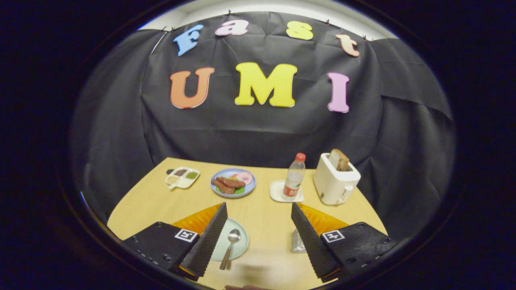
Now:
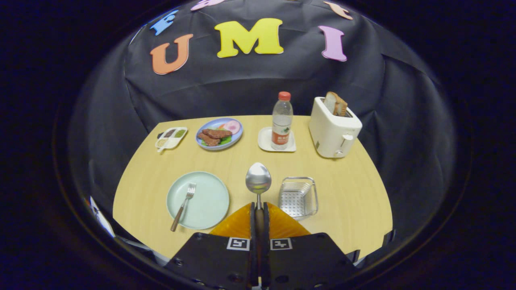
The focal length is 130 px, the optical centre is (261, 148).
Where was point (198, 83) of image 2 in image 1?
[213, 127]
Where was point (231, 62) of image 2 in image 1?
[246, 110]
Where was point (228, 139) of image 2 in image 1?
[242, 189]
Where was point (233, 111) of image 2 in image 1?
[243, 160]
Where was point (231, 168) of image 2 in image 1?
[246, 216]
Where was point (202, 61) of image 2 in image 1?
[219, 104]
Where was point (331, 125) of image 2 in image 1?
[335, 179]
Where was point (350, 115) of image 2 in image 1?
[351, 169]
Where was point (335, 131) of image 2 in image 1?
[338, 184]
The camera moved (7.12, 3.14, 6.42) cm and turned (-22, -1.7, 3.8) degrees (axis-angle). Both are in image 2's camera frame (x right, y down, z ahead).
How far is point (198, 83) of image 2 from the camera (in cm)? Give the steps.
Match in image 1: (213, 127)
Lens distortion: too large to triangulate
Estimated depth ≈ 58.3 cm
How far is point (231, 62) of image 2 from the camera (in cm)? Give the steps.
Match in image 1: (246, 110)
Lens distortion: too large to triangulate
Estimated depth ≈ 51.1 cm
